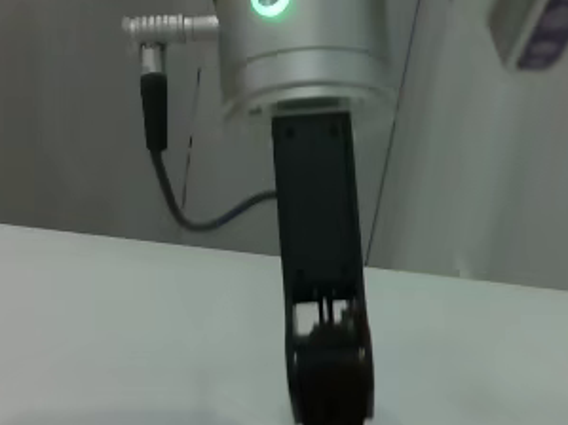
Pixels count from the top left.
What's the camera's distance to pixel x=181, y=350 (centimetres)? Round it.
The range from the camera to pixel x=181, y=350 is 65 cm.

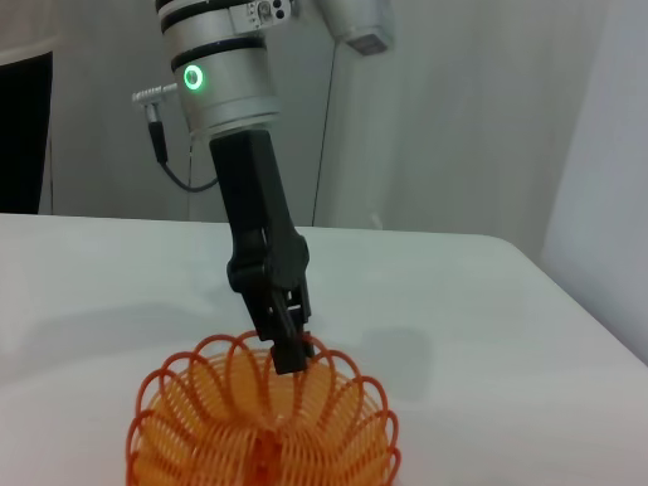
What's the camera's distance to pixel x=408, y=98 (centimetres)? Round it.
The range from the camera to pixel x=408, y=98 is 123 cm.

